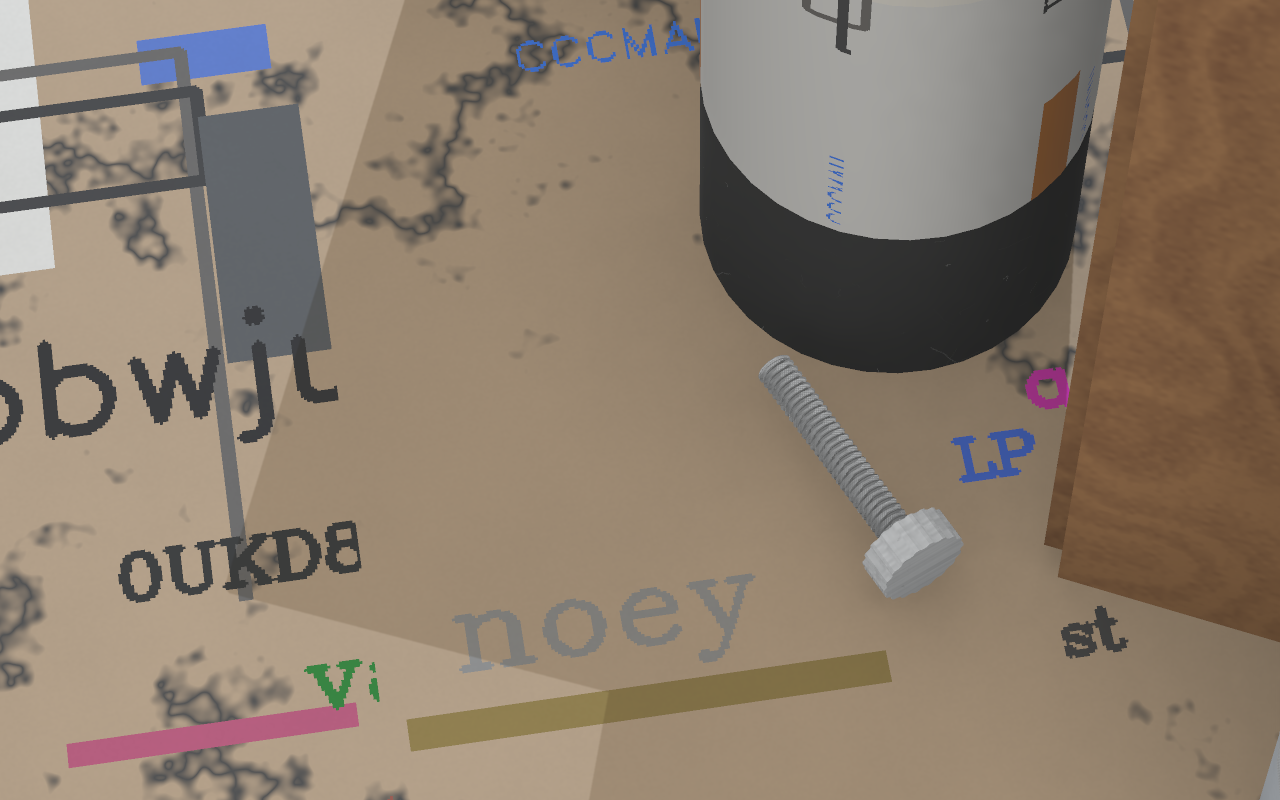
**Question:** what depth is the bolt at <899, 534> at
No need to be exact. Reply in plain English.
**Answer:** Looking through the camera, the bolt at <899, 534> is about 616 mm away.

**Question:** Depth to the point at <1092, 365>, please. No need to be exact. Reply in plain English.
**Answer:** Relative to the camera, the point at <1092, 365> sits at a depth of 580 mm.

**Question:** Where along the depth axis is the point at <1090, 216>, counting from the camera? No need to be exact. Reply in plain English.
**Answer:** The z-distance from the camera to the point at <1090, 216> is 659 mm.

**Question:** How far off is the point at <955, 129> from whoever took this picture? No need to be exact. Reply in plain English.
**Answer:** Measured from the camera, the point at <955, 129> is 585 mm away.

